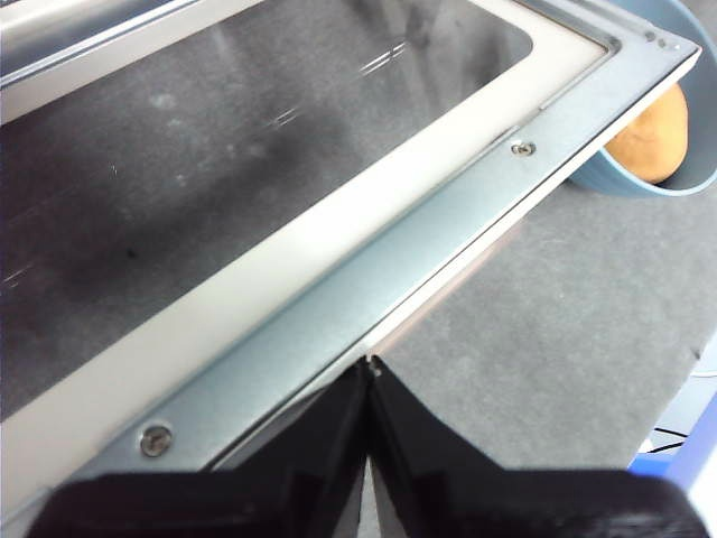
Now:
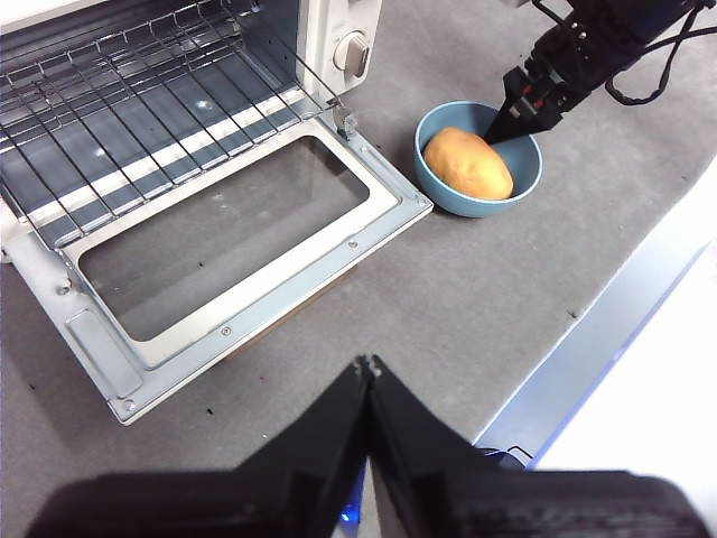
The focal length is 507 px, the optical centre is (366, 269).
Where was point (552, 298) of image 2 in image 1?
[677, 329]
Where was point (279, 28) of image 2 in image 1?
out of view
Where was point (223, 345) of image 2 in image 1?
hidden
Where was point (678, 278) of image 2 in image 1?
out of view
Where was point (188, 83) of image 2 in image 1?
out of view
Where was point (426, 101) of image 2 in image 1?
out of view
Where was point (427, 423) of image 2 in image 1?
on the gripper
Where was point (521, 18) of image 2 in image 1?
out of view
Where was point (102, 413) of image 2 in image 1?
out of view
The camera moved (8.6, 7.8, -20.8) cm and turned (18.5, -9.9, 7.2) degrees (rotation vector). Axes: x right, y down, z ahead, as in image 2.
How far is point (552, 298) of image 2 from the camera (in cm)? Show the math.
In image 1: (677, 329)
Lens distortion: small
Without the rotation = (677, 329) rotated by (-18.5, 9.9, -7.2) degrees = (870, 473)
Parallax in x = 870 - 552 = 318 px
Pixels from centre = 870 - 366 = 504 px
Depth = (focal length * move right - pixels from centre * move ahead) / parallax = (507 * 8.6 - 504 * (-20.8)) / 318 = (4360.2 - (-10483.2)) / 318 = 14843.4 / 318 = 46.7 cm
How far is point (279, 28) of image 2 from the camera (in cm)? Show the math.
In image 1: out of view, so can't triangulate
Depth: about 44.0 cm
